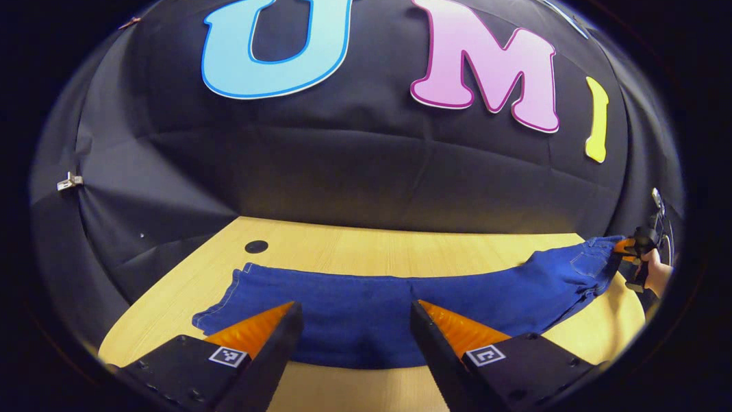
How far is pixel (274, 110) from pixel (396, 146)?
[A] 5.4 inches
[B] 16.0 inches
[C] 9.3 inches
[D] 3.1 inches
C
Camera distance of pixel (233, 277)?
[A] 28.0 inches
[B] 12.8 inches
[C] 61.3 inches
B
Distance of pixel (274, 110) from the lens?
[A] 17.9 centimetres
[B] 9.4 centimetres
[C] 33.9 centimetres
C
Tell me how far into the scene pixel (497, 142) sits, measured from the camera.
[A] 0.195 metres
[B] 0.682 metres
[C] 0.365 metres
C
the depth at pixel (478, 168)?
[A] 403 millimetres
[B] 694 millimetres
A
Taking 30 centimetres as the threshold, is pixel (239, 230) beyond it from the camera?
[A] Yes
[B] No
A
